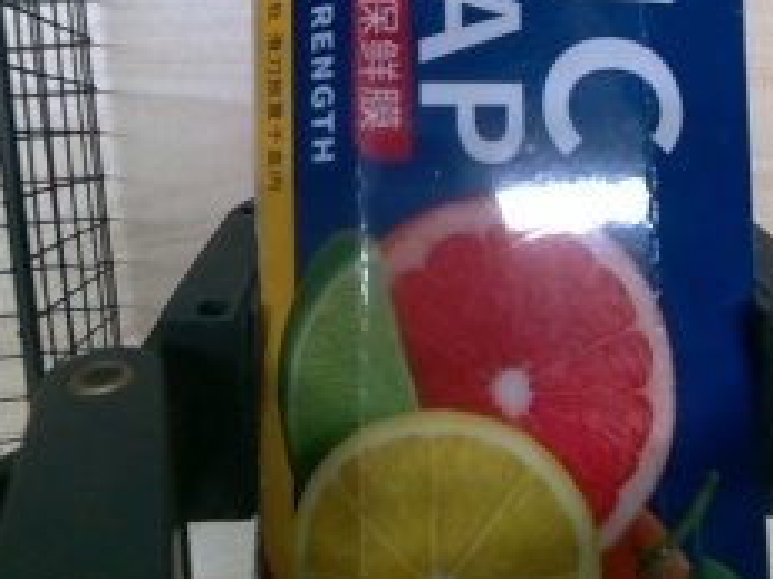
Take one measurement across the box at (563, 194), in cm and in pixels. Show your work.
Physical size ≈ 5.2 cm
Endpoints: (258, 198), (747, 193)
Size in pixels = √((747 - 258)² + (198 - 193)²) = 489 px
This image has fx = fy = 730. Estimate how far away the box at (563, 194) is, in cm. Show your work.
Distance = focal length · physical size / size in pixels = 730 · 5.2 / 489 = 7.8 cm
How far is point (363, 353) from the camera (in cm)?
7.2
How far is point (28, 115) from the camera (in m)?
0.209
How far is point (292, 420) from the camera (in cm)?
7.3
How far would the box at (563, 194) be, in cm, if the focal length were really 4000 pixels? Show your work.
Distance = focal length · physical size / size in pixels = 4000 · 5.2 / 489 = 42.5 cm
